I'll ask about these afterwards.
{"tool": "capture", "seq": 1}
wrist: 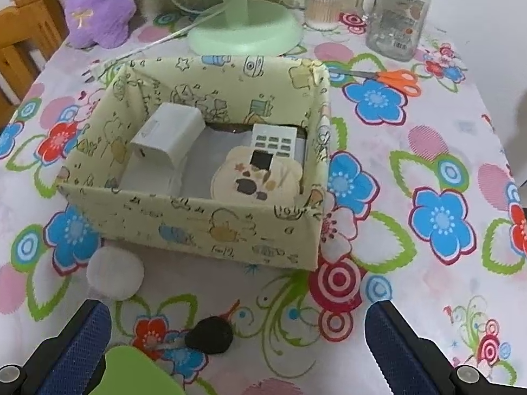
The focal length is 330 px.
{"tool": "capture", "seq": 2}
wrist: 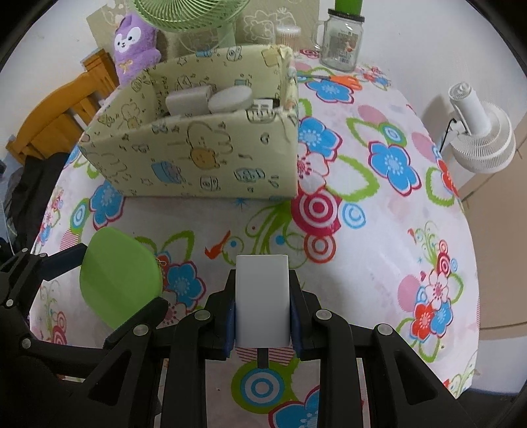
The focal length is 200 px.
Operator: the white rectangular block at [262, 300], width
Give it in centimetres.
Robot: 2.5 cm
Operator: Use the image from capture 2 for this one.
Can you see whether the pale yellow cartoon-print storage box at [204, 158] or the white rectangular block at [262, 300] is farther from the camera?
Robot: the pale yellow cartoon-print storage box
